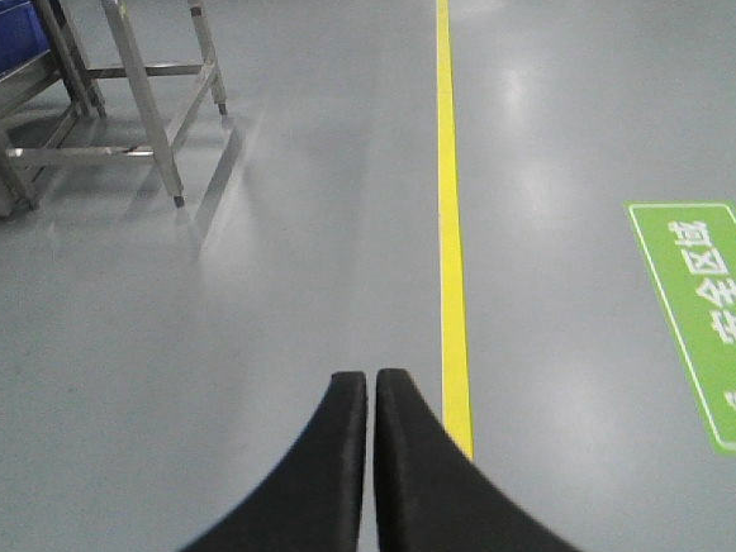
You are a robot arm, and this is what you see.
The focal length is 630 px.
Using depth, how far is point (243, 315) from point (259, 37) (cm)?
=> They're about 182 cm apart.
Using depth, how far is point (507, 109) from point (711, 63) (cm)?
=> They're about 94 cm apart.
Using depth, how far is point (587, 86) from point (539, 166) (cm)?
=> They're about 71 cm apart.
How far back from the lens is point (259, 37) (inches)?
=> 111 in from the camera.
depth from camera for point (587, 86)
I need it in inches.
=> I'd say 89 in.
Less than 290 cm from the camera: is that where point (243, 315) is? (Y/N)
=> Y.
